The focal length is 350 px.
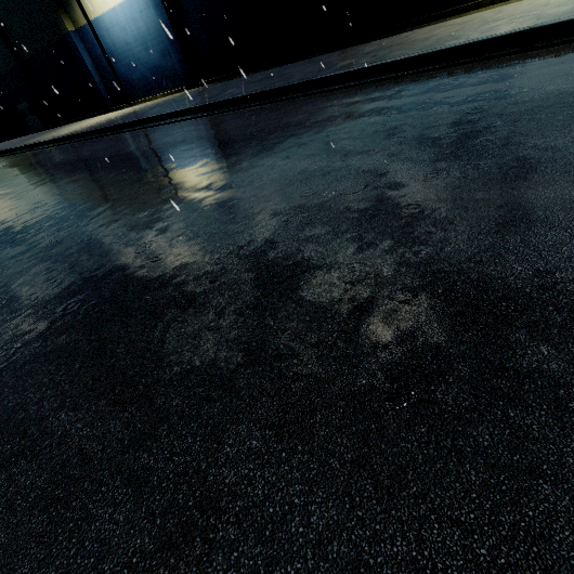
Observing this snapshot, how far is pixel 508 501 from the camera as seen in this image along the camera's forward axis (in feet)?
3.77

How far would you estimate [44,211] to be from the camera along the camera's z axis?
22.3ft

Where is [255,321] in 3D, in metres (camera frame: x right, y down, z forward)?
(-0.21, 0.23, 2.33)

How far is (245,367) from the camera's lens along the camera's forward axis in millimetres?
2014

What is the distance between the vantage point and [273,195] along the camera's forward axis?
4.07m

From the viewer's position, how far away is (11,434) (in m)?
2.14

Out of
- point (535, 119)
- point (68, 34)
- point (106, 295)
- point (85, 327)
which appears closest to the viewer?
point (85, 327)

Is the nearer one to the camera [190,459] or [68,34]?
[190,459]

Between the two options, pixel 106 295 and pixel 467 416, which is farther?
pixel 106 295

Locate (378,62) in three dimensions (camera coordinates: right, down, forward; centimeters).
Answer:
(209, -508, 795)

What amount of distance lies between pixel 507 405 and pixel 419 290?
847mm

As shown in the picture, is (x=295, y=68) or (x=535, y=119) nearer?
(x=535, y=119)

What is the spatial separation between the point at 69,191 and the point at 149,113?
8605 millimetres

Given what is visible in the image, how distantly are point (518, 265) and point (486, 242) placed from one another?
0.31 metres

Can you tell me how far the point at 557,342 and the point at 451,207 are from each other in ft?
4.89

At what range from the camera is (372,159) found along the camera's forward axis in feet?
13.4

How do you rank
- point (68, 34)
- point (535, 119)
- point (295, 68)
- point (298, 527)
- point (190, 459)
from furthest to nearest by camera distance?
point (68, 34), point (295, 68), point (535, 119), point (190, 459), point (298, 527)

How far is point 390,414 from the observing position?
1.53 metres

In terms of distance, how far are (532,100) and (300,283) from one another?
394 centimetres

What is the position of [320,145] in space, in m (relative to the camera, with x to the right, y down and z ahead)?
(0.49, -2.06, 5.12)

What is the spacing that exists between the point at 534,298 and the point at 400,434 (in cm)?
107

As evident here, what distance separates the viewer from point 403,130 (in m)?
4.60

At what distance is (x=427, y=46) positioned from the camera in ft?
26.3
